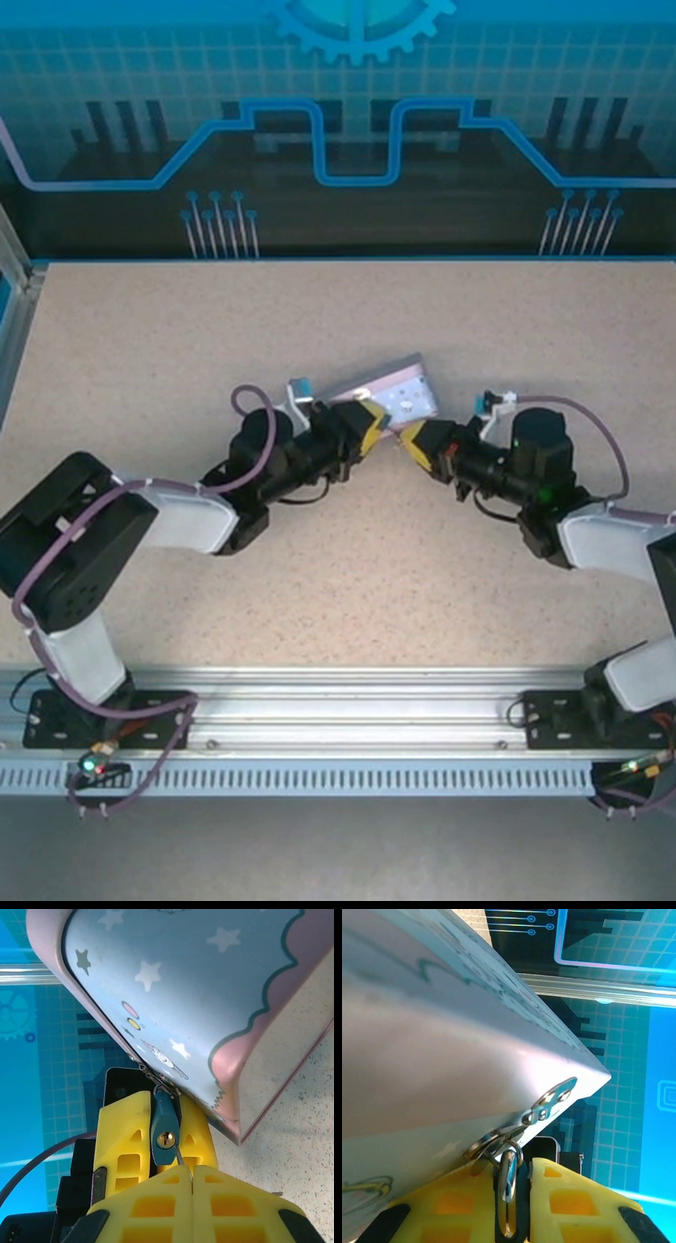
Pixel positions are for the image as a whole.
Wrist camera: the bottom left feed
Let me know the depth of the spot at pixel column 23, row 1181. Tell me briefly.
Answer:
Estimated at 71.1 cm.
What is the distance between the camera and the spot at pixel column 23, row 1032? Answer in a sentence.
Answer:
I'd estimate 76.7 cm.
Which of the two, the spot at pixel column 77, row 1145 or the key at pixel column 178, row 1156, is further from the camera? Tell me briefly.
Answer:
Looks like the spot at pixel column 77, row 1145.
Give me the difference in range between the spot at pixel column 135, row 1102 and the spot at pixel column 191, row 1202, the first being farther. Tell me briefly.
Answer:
6.2 cm behind.
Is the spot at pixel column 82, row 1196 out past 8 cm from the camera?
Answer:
yes
